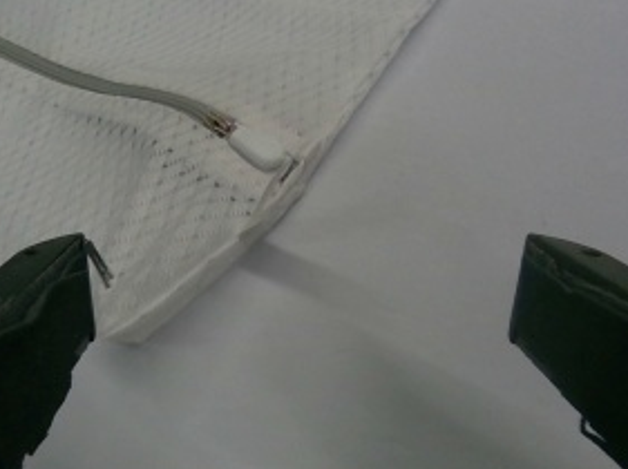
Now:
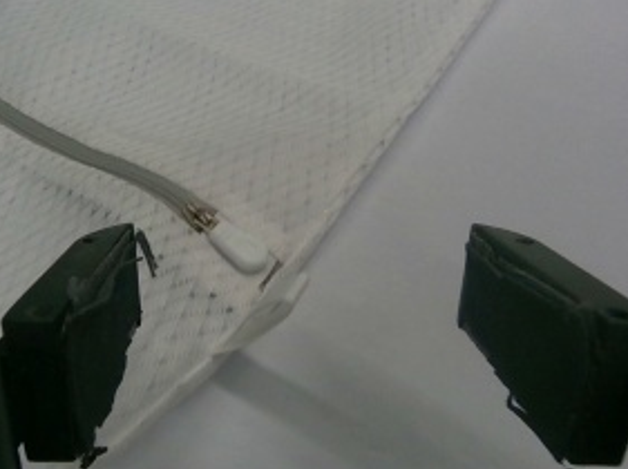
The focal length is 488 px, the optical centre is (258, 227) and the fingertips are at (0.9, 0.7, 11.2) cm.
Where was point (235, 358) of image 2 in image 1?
[259, 245]
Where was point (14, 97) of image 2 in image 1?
[42, 47]
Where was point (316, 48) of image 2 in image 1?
out of view
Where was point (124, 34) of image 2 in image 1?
out of view
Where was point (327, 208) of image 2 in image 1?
[338, 113]
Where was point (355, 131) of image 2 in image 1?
[360, 45]
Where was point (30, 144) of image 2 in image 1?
[59, 85]
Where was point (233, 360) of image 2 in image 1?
[257, 246]
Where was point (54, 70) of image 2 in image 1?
[77, 21]
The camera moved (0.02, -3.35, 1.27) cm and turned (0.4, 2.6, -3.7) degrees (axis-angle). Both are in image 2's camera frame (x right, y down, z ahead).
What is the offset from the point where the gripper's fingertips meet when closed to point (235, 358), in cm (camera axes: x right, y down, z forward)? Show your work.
In image 1: (259, 245)
Lens distortion: small
With the camera's turn undone = (259, 245) rotated by (-0.4, -2.6, 3.7) degrees = (236, 248)
Parallax in y = 248 - 358 = -110 px
Pixels from centre = 248 - 227 = 21 px
Depth = (focal length × move down - pixels from centre × move ahead) / parallax = (488 × (-3.35) - 21 × 1.27) / (-110) = (-1634.8 - 26.67) / (-110) = -1661.47 / (-110) = 15.1 cm
Right of the camera = (x - centre x) × depth / focal length = (235 - 258) × 15.1 / 488 = -0.7 cm
Down from the camera = (y - centre y) × depth / focal length = (358 - 227) × 15.1 / 488 = 4.1 cm
From the fingertips = (right, down, depth) - fingertips = (-0.7, 4.1, 15.1) - (0.9, 0.7, 11.2) = (-1.6, 3.4, 3.9) cm
If I closed now, would that point be between the fingertips? no
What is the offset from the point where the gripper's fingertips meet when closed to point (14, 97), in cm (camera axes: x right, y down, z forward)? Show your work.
In image 1: (42, 47)
Lens distortion: small
With the camera's turn undone = (42, 47) rotated by (-0.4, -2.6, 3.7) degrees = (28, 33)
Parallax in y = 33 - 97 = -64 px
Pixels from centre = 33 - 227 = -194 px
Depth = (focal length × move down - pixels from centre × move ahead) / parallax = (488 × (-3.35) - (-194) × 1.27) / (-64) = (-1634.8 - (-246.38)) / (-64) = -1388.42 / (-64) = 21.7 cm
Right of the camera = (x - centre x) × depth / focal length = (14 - 258) × 21.7 / 488 = -10.8 cm
Down from the camera = (y - centre y) × depth / focal length = (97 - 227) × 21.7 / 488 = -5.8 cm
From the fingertips = (right, down, depth) - fingertips = (-10.8, -5.8, 21.7) - (0.9, 0.7, 11.2) = (-11.7, -6.5, 10.5) cm
If I closed now, would that point be between the fingertips? no
